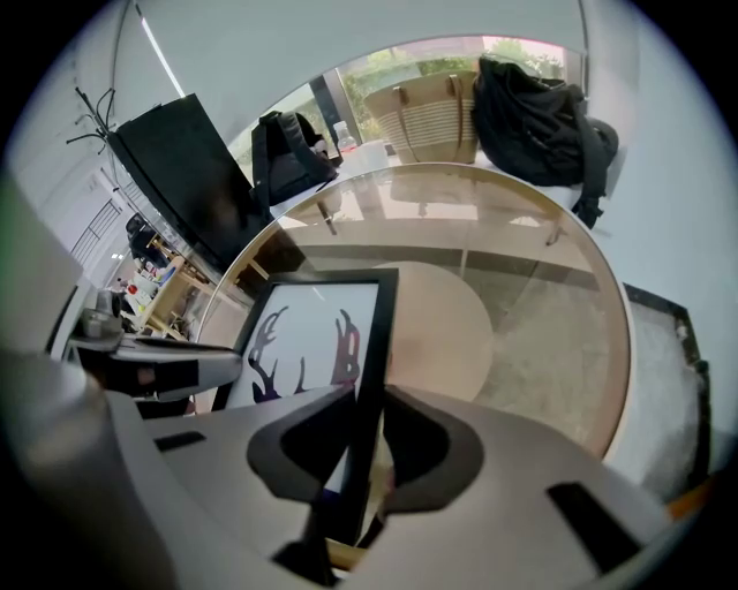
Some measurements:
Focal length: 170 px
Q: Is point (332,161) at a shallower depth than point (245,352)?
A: no
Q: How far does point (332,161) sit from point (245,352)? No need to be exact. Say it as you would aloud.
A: ninety centimetres
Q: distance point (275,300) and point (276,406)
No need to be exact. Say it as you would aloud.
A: nine centimetres
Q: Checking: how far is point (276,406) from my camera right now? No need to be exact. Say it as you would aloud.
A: seven centimetres
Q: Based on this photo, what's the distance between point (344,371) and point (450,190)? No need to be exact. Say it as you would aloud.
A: thirty-eight centimetres
